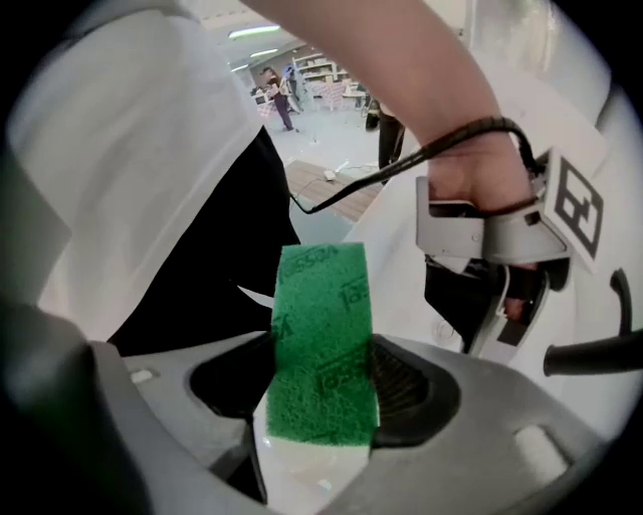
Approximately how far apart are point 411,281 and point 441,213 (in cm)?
8.2

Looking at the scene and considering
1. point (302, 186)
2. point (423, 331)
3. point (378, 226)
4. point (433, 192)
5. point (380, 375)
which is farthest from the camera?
point (302, 186)

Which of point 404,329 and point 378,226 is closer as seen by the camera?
point 404,329

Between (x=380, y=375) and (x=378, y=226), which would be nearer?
(x=380, y=375)

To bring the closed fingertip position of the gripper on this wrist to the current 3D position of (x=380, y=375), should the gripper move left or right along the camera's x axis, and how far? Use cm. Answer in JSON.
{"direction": "right", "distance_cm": 3.8}

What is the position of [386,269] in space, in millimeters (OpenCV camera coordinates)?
(68, 13, 159)

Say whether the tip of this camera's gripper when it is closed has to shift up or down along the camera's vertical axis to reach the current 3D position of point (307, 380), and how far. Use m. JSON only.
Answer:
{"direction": "down", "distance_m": 0.019}

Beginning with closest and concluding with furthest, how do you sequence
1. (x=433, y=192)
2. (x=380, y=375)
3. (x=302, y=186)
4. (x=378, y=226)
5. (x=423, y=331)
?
(x=380, y=375)
(x=433, y=192)
(x=423, y=331)
(x=378, y=226)
(x=302, y=186)

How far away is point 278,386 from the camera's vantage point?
0.074 meters

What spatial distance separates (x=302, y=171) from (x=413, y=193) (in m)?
1.903

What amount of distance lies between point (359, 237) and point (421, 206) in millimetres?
84

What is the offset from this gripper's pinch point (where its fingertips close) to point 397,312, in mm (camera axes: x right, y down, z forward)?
(81, 3, 33)

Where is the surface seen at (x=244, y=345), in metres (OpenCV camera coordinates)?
(-0.040, 0.044, 0.065)

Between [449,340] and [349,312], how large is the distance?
13.3 centimetres

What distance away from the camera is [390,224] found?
17.9cm

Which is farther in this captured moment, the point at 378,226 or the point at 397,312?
the point at 378,226

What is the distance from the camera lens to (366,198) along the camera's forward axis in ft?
4.596

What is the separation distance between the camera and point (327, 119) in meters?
2.555

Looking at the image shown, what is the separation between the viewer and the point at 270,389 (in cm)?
7.5

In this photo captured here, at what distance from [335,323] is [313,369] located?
0.100ft

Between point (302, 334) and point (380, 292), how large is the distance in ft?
0.319

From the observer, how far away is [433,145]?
0.231 feet

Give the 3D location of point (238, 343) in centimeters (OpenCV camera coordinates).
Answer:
(-4.4, 4.4, 6.5)

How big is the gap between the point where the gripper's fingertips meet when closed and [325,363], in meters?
0.031

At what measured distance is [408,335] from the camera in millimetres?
128

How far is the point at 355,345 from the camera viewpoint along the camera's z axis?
8.1 cm

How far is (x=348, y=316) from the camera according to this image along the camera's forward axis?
8.6 centimetres
